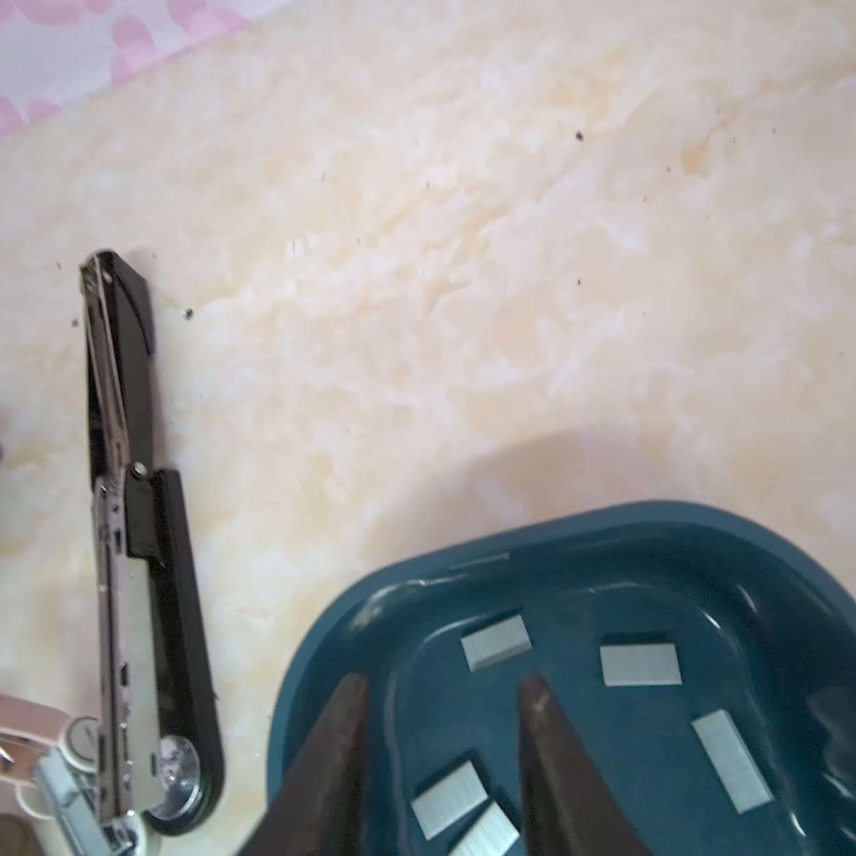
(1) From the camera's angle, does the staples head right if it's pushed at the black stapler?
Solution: no
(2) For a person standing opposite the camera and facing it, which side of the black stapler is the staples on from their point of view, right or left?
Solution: left
